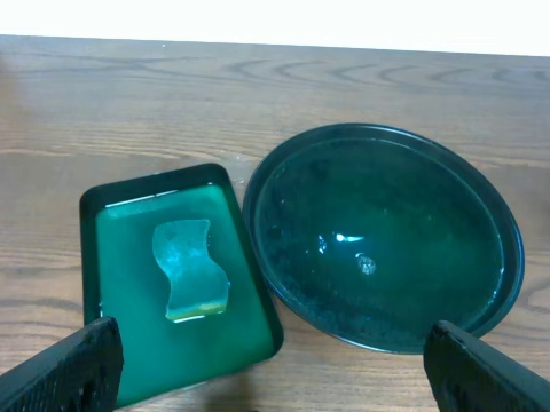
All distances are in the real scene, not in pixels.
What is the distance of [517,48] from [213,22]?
653 millimetres

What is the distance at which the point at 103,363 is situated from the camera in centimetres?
8.8

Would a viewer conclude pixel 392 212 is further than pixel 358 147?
No

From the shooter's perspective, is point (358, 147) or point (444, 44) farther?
point (444, 44)

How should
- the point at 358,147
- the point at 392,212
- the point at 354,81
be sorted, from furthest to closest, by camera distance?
1. the point at 354,81
2. the point at 358,147
3. the point at 392,212

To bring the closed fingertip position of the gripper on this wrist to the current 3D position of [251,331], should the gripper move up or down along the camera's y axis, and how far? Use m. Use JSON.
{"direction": "down", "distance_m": 0.103}

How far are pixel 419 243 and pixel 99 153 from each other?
48.1 cm

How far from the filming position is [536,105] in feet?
2.245

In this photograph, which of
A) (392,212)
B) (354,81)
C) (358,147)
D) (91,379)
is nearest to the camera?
(91,379)

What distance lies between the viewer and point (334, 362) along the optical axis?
1.281 feet

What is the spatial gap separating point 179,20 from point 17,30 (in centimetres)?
34.3

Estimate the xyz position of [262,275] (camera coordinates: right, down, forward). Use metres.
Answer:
(-0.014, 0.080, 0.432)

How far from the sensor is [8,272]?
43.9cm

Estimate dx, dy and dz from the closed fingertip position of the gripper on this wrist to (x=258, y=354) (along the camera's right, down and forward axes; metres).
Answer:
(-0.016, 0.122, 0.295)

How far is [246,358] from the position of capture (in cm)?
38.6

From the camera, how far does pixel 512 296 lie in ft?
1.362

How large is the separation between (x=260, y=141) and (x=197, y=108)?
5.41 inches

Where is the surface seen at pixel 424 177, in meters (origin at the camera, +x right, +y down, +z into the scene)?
(0.222, -0.042, 0.553)

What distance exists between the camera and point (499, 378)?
0.067 meters

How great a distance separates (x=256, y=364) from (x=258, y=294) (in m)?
0.077

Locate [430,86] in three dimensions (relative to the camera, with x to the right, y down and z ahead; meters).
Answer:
(0.296, -0.229, 0.708)

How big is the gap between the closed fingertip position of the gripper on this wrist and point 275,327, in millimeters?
324

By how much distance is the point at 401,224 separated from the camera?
0.501 metres

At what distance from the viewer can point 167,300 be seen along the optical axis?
0.424 m

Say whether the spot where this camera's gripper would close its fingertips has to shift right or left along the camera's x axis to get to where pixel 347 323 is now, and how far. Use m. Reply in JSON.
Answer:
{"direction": "right", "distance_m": 0.082}

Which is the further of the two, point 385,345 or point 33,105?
point 33,105

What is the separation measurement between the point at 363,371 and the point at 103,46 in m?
0.762
